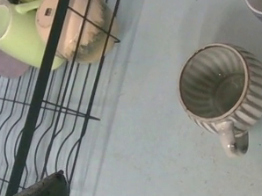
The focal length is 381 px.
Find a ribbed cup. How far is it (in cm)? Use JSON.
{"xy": [224, 87], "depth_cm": 47.8}
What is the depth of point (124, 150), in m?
0.55
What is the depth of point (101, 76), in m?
0.59
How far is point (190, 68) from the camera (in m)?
0.43
